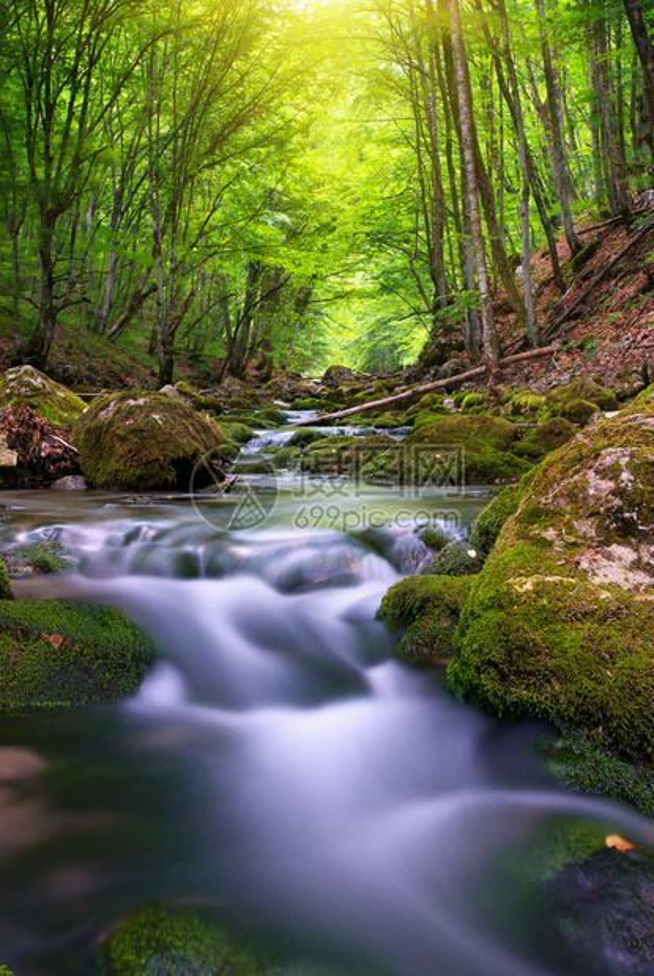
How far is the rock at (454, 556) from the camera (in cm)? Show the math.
Endpoints: (432, 559), (485, 559)
Real span ≈ 35.8 cm
Span in the image = 485 - 432 = 53 px
Focal length ≈ 540 px
Depth = focal length · real span / span in the image = 540 · 35.8 / 53 = 364.8 cm
